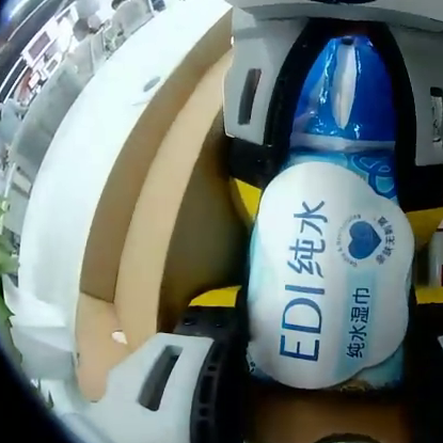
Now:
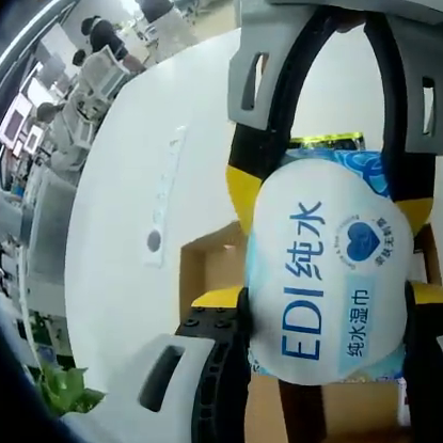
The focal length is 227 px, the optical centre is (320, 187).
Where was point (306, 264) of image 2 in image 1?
moved
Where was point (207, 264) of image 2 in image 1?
[202, 75]
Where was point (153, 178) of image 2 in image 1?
[175, 46]
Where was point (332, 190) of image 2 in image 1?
moved
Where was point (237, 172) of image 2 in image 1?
moved
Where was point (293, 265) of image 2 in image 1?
moved
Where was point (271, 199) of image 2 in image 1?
moved
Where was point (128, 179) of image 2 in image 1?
[148, 54]
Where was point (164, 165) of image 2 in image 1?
[190, 37]
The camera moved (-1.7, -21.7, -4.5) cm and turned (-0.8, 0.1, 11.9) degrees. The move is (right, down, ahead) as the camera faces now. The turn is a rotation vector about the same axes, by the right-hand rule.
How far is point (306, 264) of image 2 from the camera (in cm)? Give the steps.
In image 1: it moved, so can't triangulate
Depth by eye ≈ 9.4 cm
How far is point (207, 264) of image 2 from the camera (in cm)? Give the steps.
In image 1: (202, 75)
Lens distortion: too large to triangulate
Depth by eye ≈ 27.5 cm
